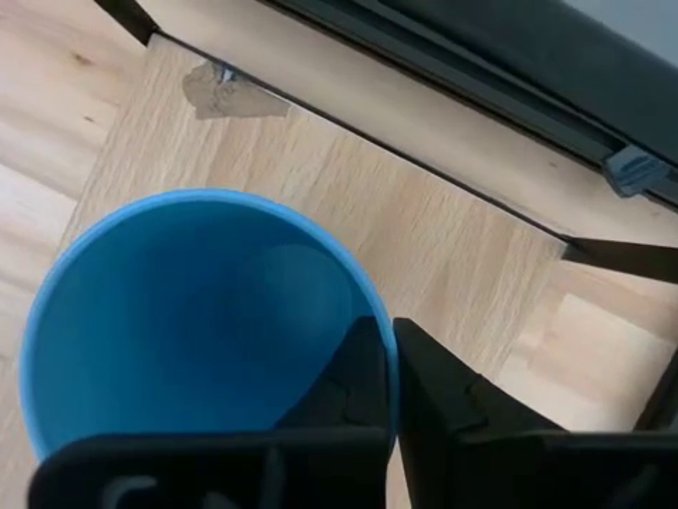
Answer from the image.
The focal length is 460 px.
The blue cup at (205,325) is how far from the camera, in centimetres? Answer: 15.5
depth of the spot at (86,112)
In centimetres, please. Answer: 23.9
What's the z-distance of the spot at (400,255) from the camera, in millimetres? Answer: 196
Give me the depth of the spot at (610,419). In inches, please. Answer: 9.6
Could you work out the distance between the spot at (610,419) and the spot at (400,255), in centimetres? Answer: 16.0
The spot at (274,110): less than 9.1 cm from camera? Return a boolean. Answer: False
